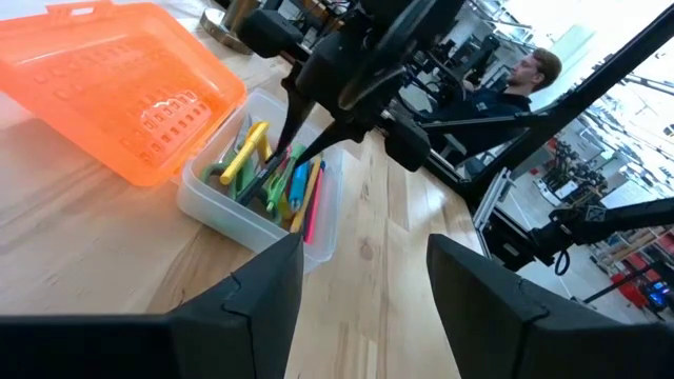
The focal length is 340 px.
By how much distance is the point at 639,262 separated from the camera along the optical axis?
3352mm

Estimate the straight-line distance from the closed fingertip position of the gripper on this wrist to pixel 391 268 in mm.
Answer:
289

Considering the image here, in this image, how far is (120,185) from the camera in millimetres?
241

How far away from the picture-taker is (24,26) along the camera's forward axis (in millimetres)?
225

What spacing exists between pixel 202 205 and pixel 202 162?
0.168 ft

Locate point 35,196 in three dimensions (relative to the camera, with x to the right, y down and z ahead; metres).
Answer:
(-0.180, 0.002, 0.200)

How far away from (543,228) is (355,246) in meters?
0.680

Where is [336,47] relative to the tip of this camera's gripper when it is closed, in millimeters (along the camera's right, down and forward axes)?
(-12, -121, 129)

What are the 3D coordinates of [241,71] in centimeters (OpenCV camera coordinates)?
(-14.6, -18.3, 51.0)

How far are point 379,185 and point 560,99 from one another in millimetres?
397

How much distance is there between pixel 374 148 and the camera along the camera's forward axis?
0.630 metres

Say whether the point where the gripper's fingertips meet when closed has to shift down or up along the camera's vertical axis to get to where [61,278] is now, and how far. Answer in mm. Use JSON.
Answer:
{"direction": "down", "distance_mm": 27}

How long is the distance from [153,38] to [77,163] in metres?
0.198

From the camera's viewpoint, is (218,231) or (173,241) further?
(218,231)

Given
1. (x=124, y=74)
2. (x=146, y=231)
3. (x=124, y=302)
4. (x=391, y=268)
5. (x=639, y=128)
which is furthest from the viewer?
(x=639, y=128)

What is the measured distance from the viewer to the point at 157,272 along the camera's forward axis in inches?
8.45

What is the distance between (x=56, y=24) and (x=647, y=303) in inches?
178.99

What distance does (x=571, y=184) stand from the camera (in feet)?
11.826

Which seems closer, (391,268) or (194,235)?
(194,235)

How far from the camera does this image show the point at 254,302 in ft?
0.208

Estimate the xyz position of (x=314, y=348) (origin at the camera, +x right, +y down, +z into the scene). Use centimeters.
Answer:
(-1.8, 11.4, 24.9)

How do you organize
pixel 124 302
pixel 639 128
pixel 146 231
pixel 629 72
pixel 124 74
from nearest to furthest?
pixel 124 302 → pixel 146 231 → pixel 124 74 → pixel 629 72 → pixel 639 128

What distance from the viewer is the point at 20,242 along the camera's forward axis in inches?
7.06

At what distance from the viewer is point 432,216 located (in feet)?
1.893

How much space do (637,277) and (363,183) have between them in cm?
415.6

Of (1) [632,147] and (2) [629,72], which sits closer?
(2) [629,72]

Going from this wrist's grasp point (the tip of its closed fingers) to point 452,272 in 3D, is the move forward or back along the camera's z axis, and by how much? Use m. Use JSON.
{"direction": "back", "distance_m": 0.024}
